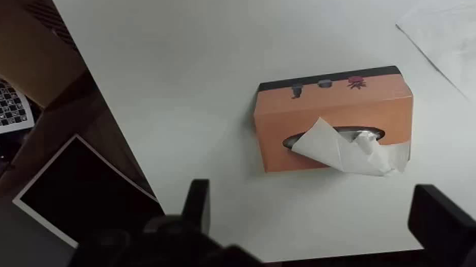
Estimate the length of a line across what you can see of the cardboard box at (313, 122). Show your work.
True span ≈ 23.2 cm
Edge pixels: (256, 130), (412, 109)
Span in the image = √((412 - 256)² + (130 - 109)²) = 157 px
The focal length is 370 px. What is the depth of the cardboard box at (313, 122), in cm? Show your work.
Distance from the camera = focal length · true span / span in the image = 370 · 23.2 / 157 = 54.7 cm
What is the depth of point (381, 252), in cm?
90.5
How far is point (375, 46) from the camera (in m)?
0.624
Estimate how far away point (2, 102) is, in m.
1.055
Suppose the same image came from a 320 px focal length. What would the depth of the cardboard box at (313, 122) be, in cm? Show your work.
Distance from the camera = focal length · true span / span in the image = 320 · 23.2 / 157 = 47.3 cm
